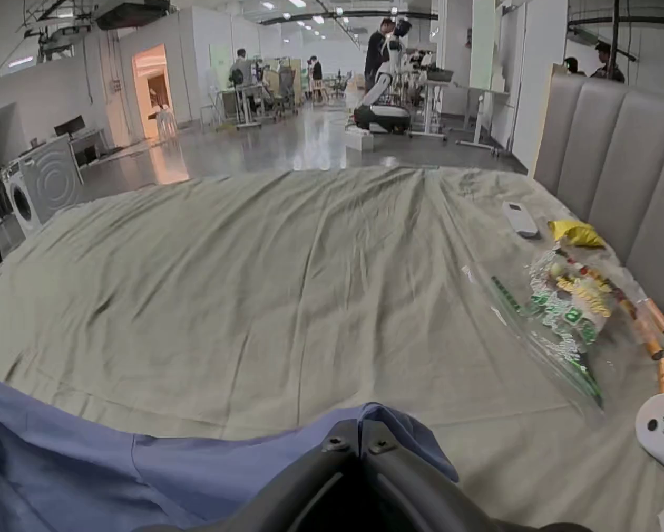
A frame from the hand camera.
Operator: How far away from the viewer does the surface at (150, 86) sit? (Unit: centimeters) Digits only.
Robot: 567.0
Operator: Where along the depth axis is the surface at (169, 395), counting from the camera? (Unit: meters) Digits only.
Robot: 0.290
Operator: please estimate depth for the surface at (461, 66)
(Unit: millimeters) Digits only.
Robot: 4096
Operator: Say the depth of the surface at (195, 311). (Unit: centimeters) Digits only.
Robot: 39.9
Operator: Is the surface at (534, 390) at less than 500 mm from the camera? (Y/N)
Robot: Y
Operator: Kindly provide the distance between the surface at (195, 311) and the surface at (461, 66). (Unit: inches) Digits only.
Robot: 220.8
